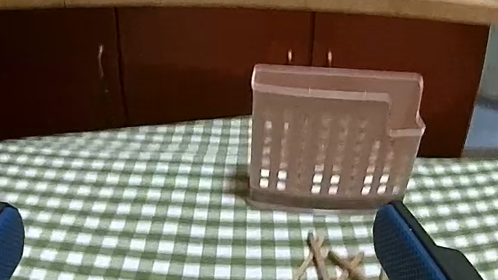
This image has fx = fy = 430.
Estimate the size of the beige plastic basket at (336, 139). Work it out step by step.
True size ≈ 15.2 cm
Edge pixels: (334, 208), (339, 69)
Size in pixels = √((339 − 334)² + (208 − 69)²) = 139 px
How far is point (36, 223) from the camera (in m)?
0.430
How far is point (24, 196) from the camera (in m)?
0.476
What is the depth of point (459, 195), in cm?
44.9
